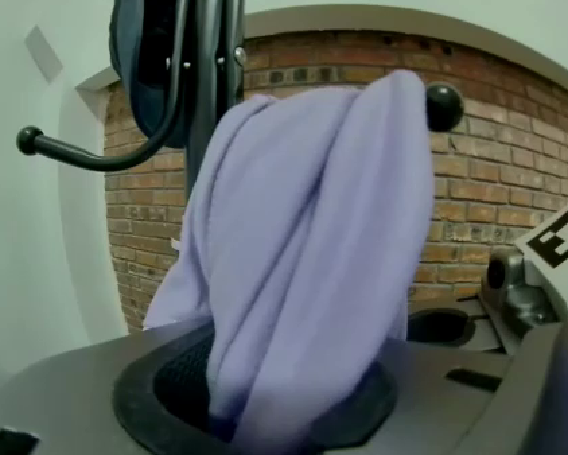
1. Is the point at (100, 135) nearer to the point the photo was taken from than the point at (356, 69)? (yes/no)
no
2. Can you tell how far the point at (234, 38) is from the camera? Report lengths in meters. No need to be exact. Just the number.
0.11
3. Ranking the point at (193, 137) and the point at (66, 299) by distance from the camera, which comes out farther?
point at (66, 299)
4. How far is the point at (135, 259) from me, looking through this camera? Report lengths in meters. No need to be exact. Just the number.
0.65
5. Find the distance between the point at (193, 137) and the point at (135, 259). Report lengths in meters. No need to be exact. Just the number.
0.76
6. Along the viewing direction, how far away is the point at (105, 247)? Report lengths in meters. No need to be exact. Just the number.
0.65
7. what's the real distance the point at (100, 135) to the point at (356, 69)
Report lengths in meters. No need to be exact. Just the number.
0.95
